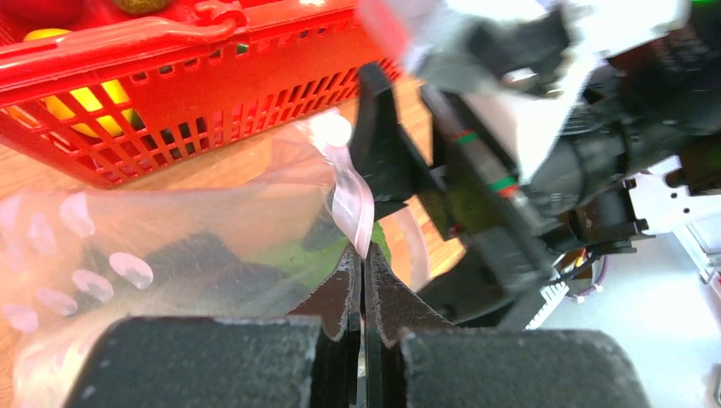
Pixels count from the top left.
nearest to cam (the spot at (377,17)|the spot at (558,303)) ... the spot at (377,17)
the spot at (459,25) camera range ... 85 mm
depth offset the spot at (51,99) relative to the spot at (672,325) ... -372 mm
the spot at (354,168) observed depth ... 190 mm
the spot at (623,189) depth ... 403 mm
